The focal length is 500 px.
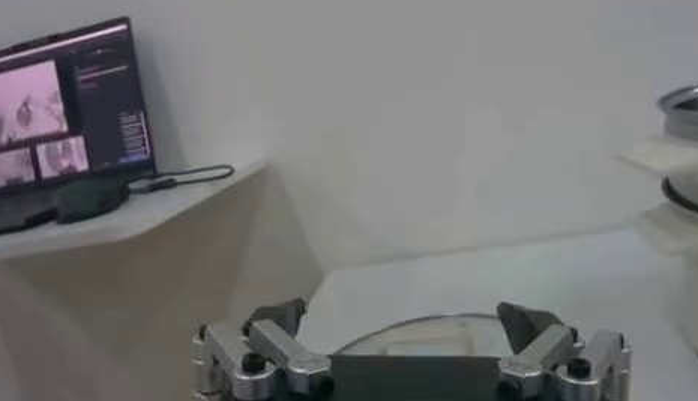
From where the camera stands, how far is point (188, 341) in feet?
3.129

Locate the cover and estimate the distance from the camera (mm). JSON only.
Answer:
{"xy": [412, 338], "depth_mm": 569}

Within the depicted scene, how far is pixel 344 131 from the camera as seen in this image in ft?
2.572

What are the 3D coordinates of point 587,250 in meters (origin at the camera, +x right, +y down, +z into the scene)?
(0.329, 0.068, 0.659)

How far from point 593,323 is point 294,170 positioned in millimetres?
503

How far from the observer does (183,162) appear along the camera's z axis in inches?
34.49

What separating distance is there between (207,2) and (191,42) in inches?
2.80

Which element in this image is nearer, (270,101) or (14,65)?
(270,101)

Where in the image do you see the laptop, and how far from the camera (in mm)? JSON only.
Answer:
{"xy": [51, 113], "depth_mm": 876}

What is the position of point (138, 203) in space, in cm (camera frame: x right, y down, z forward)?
(-25.5, 0.3, 62.0)

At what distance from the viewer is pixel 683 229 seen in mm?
353

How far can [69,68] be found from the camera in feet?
2.804

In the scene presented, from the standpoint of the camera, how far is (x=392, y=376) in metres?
0.157

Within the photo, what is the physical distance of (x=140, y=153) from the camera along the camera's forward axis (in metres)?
0.840

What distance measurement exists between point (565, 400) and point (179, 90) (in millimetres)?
822

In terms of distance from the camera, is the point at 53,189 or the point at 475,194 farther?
the point at 53,189

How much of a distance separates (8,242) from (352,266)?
0.468m

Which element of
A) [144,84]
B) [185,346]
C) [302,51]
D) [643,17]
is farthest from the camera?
[185,346]

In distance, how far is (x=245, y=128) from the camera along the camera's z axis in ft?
2.719
